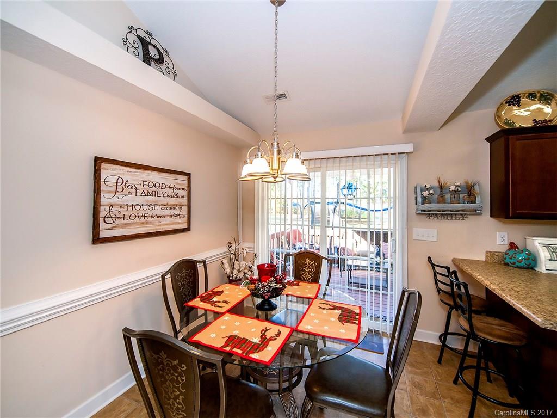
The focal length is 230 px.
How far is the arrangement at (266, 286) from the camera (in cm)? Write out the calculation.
Edges: (241, 284), (285, 282)
Physical size ≈ 30.8 cm
Size in pixels = √((285 - 241)² + (284 - 282)²) = 44 px
Distance = focal length · physical size / size in pixels = 230 · 30.8 / 44 = 161.0 cm
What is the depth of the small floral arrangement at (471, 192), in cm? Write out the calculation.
Edges: (470, 179), (471, 203)
Physical size ≈ 22.7 cm
Size in pixels = √((471 - 470)² + (203 - 179)²) = 24 px
Distance = focal length · physical size / size in pixels = 230 · 22.7 / 24 = 217.5 cm
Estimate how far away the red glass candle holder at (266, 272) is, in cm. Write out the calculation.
Edges: (256, 268), (277, 268)
Physical size ≈ 14.5 cm
Size in pixels = 277 - 256 = 21 px
Distance = focal length · physical size / size in pixels = 230 · 14.5 / 21 = 158.8 cm
